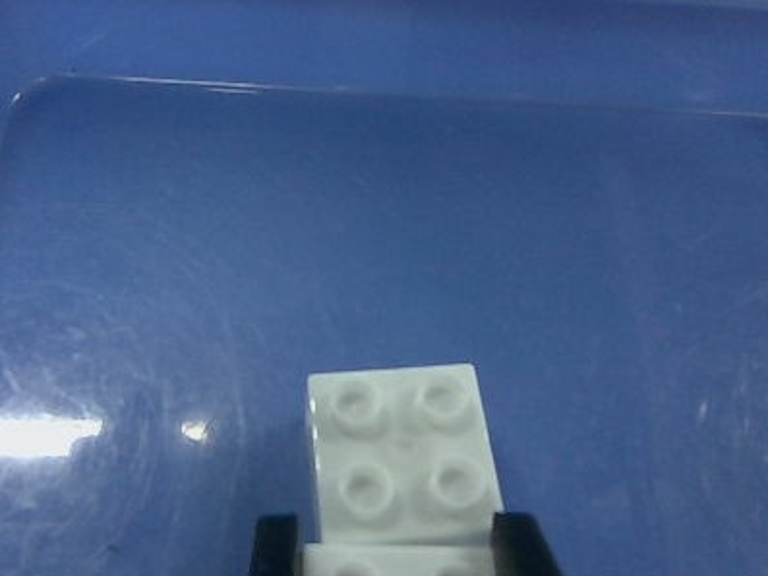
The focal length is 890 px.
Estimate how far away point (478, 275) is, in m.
0.20
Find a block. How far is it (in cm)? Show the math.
Location: (401, 451)
Opposite edges: (315, 464), (492, 452)
Size in the image = sqrt((492 - 315)^2 + (464 - 452)^2) = 177 px
Actual size: about 3.2 cm
Distance = focal length * actual size / size in the image = 890 * 3.2 / 177 = 16.1 cm
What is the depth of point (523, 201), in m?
0.22
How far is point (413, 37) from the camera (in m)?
0.22
